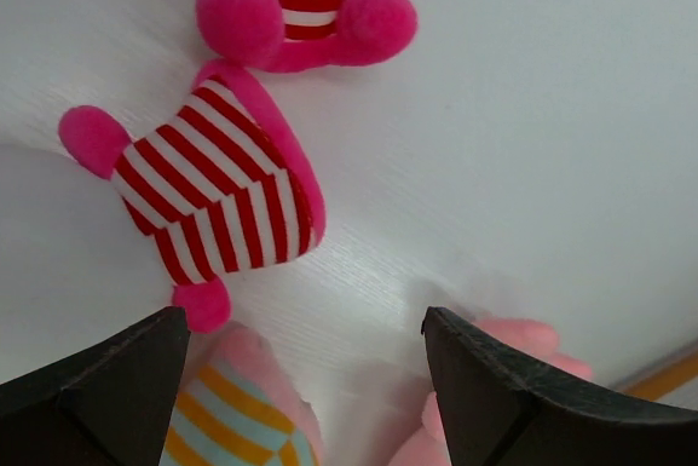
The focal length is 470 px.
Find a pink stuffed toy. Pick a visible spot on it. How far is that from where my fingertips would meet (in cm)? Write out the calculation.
Where the fingertips would meet: at (305, 315), depth ≈ 14.9 cm
Pink stuffed toy: at (281, 19), depth ≈ 21.8 cm
Ahead = object depth - fingertip depth = 21.8 - 14.9 = 6.9 cm
Right of the fingertips ≈ -1.4 cm
Down from the fingertips ≈ -12.9 cm
Total distance = √(ahead² + right² + down²) = √(6.9² + (-1.4)² + (-12.9)²) = 14.7 cm
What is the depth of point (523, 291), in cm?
37.2
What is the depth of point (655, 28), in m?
0.379
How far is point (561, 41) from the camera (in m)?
0.347
